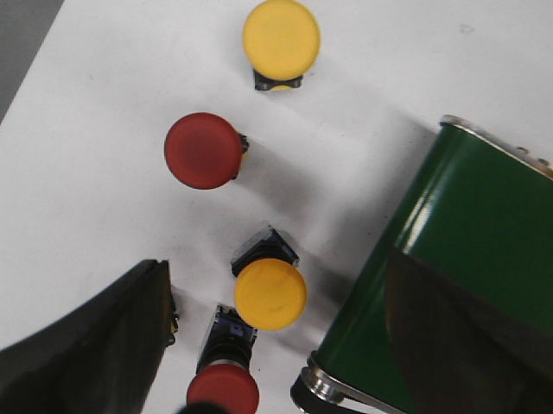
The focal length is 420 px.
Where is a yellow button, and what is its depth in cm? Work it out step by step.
Location: (281, 29)
Edges: (243, 40), (319, 40)
Apparent size = 319 - 243 = 76 px
Real size ≈ 3.7 cm
Distance = focal length * real size / apparent size = 420 * 3.7 / 76 = 20.4 cm
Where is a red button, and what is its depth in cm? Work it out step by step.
Location: (202, 142)
Edges: (164, 150), (241, 150)
Apparent size = 241 - 164 = 77 px
Real size ≈ 3.8 cm
Distance = focal length * real size / apparent size = 420 * 3.8 / 77 = 20.7 cm
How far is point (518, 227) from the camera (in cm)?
23.0
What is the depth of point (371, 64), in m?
0.285
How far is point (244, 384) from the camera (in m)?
0.225
